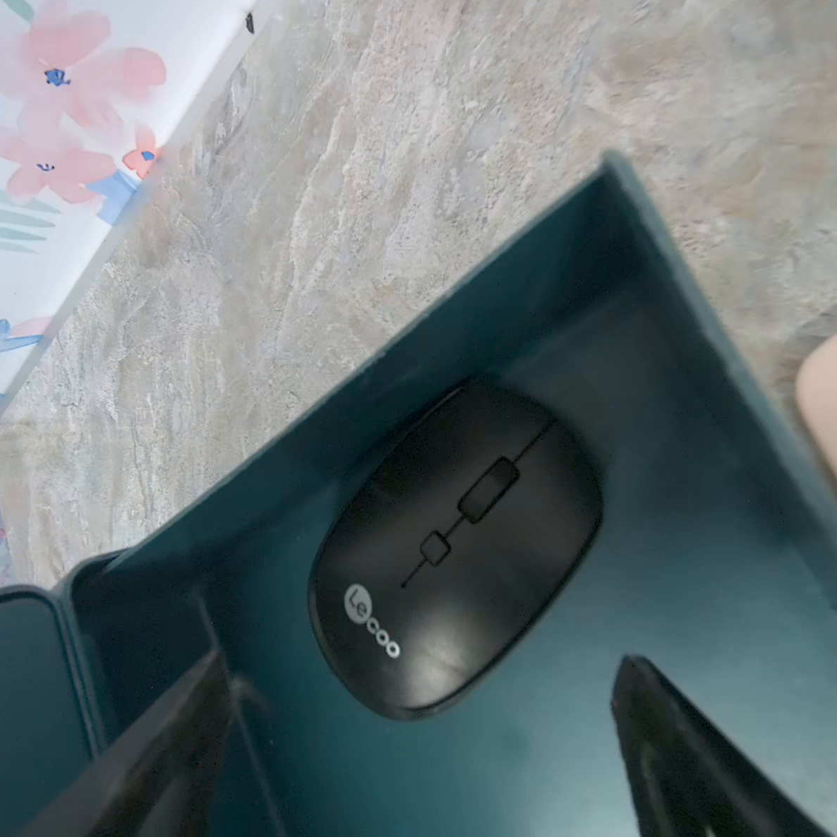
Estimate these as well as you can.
[INFO] Euclidean distance to the black mouse at (455, 544) from fingertips: 4cm
